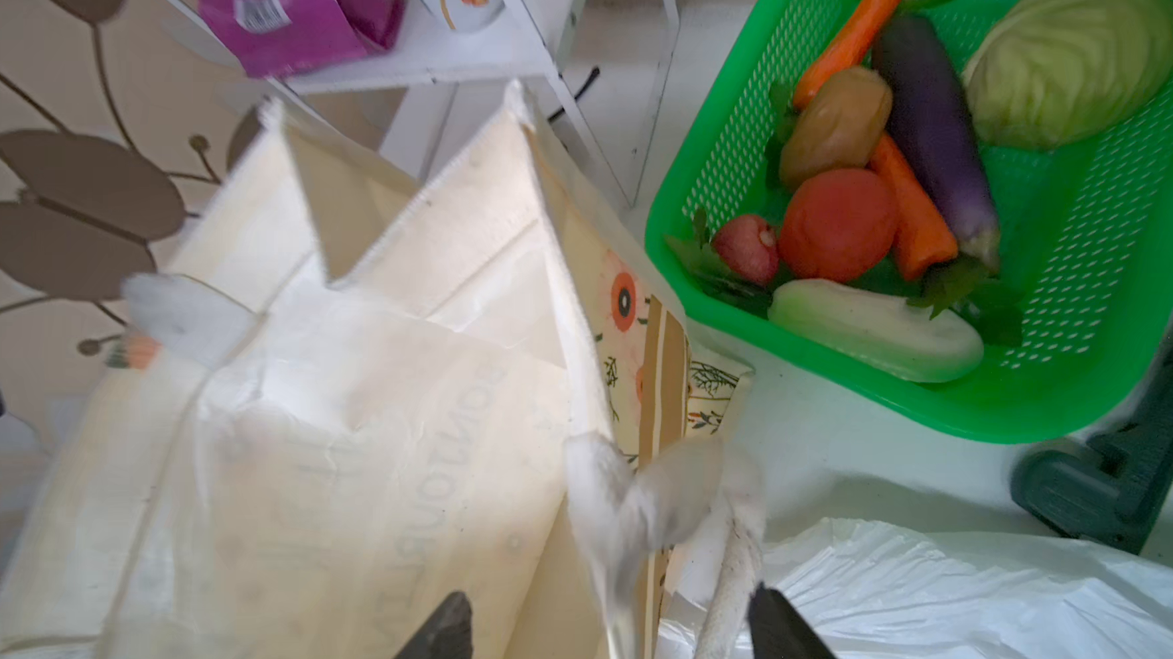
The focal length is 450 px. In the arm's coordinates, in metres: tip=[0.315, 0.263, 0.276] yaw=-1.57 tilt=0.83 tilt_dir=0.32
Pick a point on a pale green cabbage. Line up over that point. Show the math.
Pale green cabbage: at (1076, 57)
Going straight down, the gripper lands at: (607, 616)
Error right in the image ≈ 0.225 m
Error up in the image ≈ 0.249 m
Image right, in the arm's axes = (cos(yaw), sin(yaw)) = (cos(-1.57), sin(-1.57)) = (0.001, -1.000)
Image up, in the arm's axes = (-sin(yaw), cos(yaw)) = (1.000, 0.001)
Move = error right · image right + error up · image up = 0.225 · (0.001, -1.000) + 0.249 · (1.000, 0.001) = (0.249, -0.225) m
New position = tip + move = (0.315, 0.263) + (0.249, -0.225) = (0.564, 0.038) m
Distance to move = √(0.249² + (-0.225)²) = 0.336 m
Lined up already (within 0.02 m)? 0.336 ≥ 0.02, so no
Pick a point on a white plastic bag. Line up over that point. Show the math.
White plastic bag: at (1032, 651)
Going straight down, the gripper lands at: (607, 616)
Error right in the image ≈ 0.172 m
Error up in the image ≈ -0.053 m
Image right, in the arm's axes = (cos(yaw), sin(yaw)) = (cos(-1.57), sin(-1.57)) = (0.001, -1.000)
Image up, in the arm's axes = (-sin(yaw), cos(yaw)) = (1.000, 0.001)
Move = error right · image right + error up · image up = 0.172 · (0.001, -1.000) + (-0.053) · (1.000, 0.001) = (-0.053, -0.172) m
New position = tip + move = (0.315, 0.263) + (-0.053, -0.172) = (0.262, 0.091) m
Distance to move = √((-0.053)² + (-0.172)²) = 0.180 m
Lined up already (within 0.02 m)? 0.180 ≥ 0.02, so no
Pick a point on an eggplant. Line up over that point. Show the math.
Eggplant: at (930, 120)
Going straight down, the gripper lands at: (607, 616)
Error right in the image ≈ 0.168 m
Error up in the image ≈ 0.264 m
Image right, in the arm's axes = (cos(yaw), sin(yaw)) = (cos(-1.57), sin(-1.57)) = (0.001, -1.000)
Image up, in the arm's axes = (-sin(yaw), cos(yaw)) = (1.000, 0.001)
Move = error right · image right + error up · image up = 0.168 · (0.001, -1.000) + 0.264 · (1.000, 0.001) = (0.264, -0.168) m
New position = tip + move = (0.315, 0.263) + (0.264, -0.168) = (0.579, 0.095) m
Distance to move = √(0.264² + (-0.168)²) = 0.313 m
Lined up already (within 0.02 m)? 0.313 ≥ 0.02, so no
